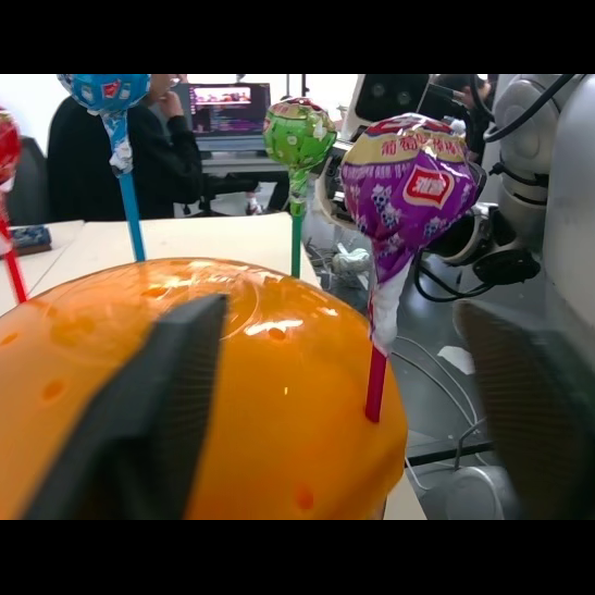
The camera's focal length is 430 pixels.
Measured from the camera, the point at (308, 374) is 13.1 cm away.
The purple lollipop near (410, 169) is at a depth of 10.2 cm.
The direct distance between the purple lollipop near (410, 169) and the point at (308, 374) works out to 6.6 cm.
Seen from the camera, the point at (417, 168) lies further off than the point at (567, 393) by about 3.6 cm.
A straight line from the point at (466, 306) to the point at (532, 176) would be 30.0 cm long.
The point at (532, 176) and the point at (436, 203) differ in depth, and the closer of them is the point at (436, 203).
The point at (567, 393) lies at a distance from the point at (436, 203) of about 5.4 cm.
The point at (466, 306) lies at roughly 10.7 cm from the camera.
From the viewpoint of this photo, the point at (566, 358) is 7.0 cm away.
